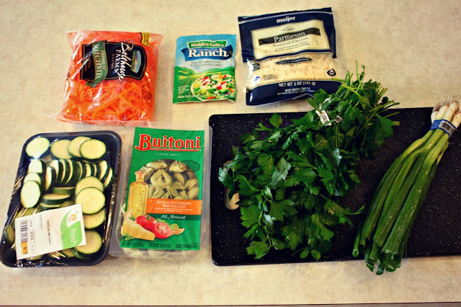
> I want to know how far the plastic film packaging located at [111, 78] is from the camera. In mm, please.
764 mm
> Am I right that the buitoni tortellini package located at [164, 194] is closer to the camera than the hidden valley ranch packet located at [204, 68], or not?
yes
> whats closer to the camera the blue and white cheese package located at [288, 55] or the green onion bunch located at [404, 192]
the green onion bunch
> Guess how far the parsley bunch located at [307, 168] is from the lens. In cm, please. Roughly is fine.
62 cm
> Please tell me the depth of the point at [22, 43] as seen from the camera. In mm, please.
865 mm
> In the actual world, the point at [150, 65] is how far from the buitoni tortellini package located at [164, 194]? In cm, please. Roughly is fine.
25 cm
